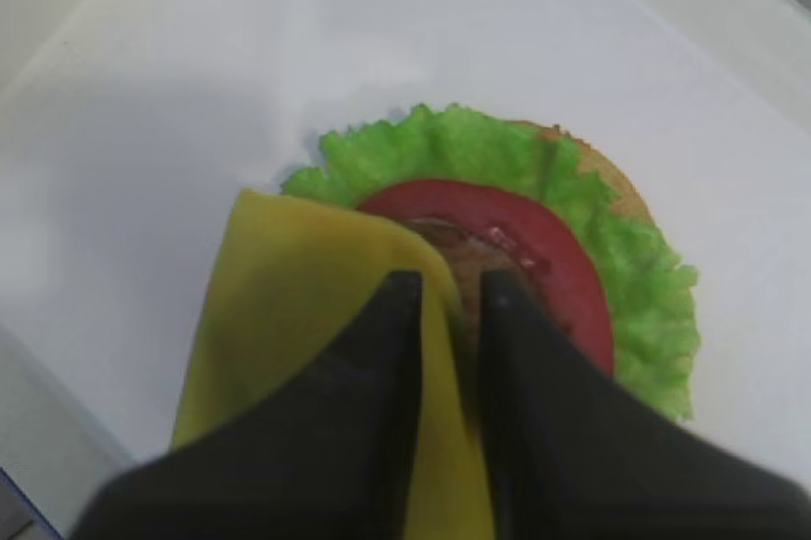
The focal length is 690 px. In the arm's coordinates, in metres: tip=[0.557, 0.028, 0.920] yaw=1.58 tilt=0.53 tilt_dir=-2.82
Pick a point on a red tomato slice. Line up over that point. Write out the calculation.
Red tomato slice: at (554, 250)
Going straight down, the gripper lands at: (496, 300)
Offset right in the picture ≈ 0.017 m
Offset up in the picture ≈ 0.013 m
Picture right, in the arm's axes = (cos(yaw), sin(yaw)) = (cos(1.58), sin(1.58)) = (-0.009, 1.000)
Picture up, in the arm's axes = (-sin(yaw), cos(yaw)) = (-1.000, -0.009)
Move = offset right × picture right + offset up × picture up = 0.017 × (-0.009, 1.000) + 0.013 × (-1.000, -0.009) = (-0.013, 0.017) m
New position = tip + move = (0.557, 0.028) + (-0.013, 0.017) = (0.544, 0.045) m
Length of the move = √((-0.013)² + 0.017²) = 0.021 m
Lined up before the move (within 0.02 m)? 0.021 ≥ 0.02, so no
